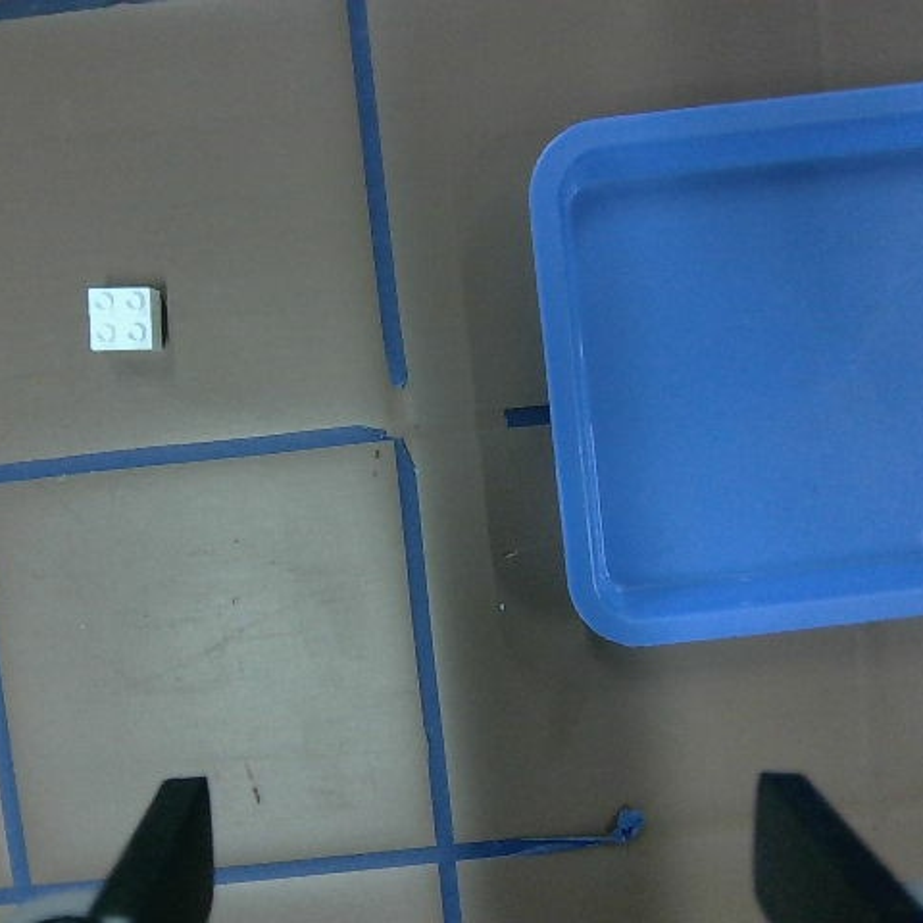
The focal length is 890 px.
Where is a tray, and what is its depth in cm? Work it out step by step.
Location: (783, 283)
Edges: (774, 100), (827, 624)
Size in pixels = sqrt((827 - 774)^2 + (624 - 100)^2) = 527 px
Physical size: about 26.5 cm
Distance = focal length * physical size / size in pixels = 890 * 26.5 / 527 = 44.8 cm
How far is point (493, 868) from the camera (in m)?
0.506
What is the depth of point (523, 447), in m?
0.484
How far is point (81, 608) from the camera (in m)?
0.496
